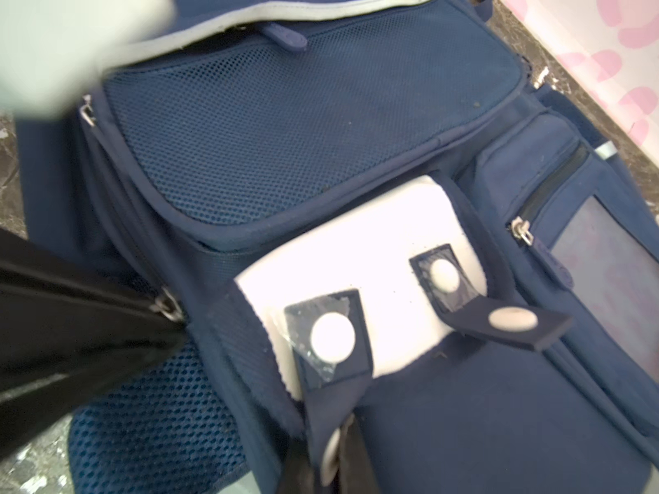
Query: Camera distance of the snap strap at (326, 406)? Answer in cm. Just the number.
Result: 7.8
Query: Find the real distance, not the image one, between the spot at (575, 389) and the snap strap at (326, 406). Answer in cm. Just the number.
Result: 13.2
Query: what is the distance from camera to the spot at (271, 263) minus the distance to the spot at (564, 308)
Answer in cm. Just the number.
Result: -4.7
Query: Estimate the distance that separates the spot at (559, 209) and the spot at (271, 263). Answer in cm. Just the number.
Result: 18.2
